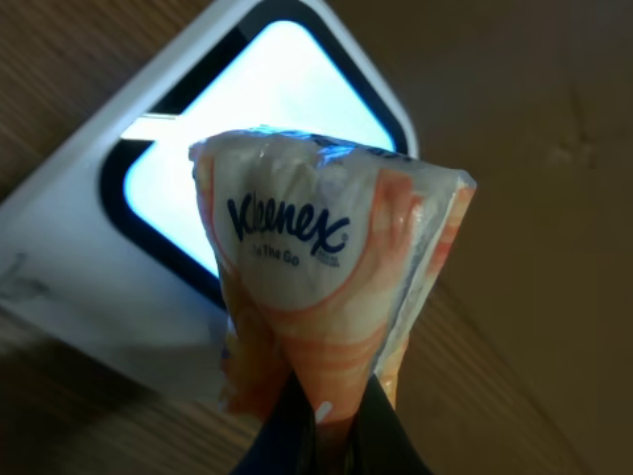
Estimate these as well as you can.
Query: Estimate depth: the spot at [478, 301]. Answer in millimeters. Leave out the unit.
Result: 313
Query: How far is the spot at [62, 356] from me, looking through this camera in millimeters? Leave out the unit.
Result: 146
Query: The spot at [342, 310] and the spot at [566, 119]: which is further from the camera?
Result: spot at [566, 119]
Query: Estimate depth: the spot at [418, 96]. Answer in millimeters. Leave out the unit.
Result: 219
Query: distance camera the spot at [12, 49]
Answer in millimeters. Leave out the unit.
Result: 151
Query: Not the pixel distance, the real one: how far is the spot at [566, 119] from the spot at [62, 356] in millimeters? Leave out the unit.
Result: 227
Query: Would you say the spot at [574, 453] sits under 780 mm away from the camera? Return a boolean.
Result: true
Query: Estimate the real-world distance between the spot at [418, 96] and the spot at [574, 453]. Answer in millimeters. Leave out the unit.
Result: 368
